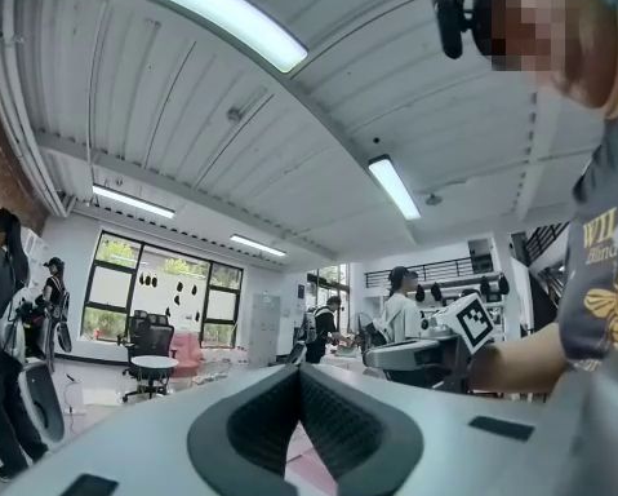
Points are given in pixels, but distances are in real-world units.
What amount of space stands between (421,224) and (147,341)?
15.404 ft

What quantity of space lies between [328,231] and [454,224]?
7.623 ft

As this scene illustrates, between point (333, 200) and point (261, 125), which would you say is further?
point (333, 200)

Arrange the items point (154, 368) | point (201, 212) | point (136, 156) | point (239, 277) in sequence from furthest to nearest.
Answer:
point (239, 277), point (201, 212), point (136, 156), point (154, 368)

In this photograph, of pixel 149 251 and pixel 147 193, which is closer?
pixel 147 193

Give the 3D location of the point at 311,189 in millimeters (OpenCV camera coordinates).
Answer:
(37, -774, 2541)

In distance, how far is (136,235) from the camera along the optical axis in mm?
3322

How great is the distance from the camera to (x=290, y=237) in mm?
3784

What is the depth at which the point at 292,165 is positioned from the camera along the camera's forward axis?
216.6 centimetres

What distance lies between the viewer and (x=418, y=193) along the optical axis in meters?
2.410

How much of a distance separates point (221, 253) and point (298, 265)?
6.592ft

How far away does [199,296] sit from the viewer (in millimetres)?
4145

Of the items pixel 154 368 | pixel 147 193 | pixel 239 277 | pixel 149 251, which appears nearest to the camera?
pixel 154 368

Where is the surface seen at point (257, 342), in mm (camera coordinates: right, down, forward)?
(-1228, 2249, 4186)

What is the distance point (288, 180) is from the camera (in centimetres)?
239.4

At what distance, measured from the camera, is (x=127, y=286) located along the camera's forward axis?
9.883ft

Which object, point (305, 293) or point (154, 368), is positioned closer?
point (154, 368)

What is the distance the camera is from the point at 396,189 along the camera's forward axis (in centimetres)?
189.0

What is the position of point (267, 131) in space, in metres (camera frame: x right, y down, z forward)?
(-0.378, -1.121, 1.724)

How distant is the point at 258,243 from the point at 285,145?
6.353 feet

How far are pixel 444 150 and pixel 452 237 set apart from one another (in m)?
2.037

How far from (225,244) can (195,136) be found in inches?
121.54

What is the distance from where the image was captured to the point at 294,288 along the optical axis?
550.3 cm
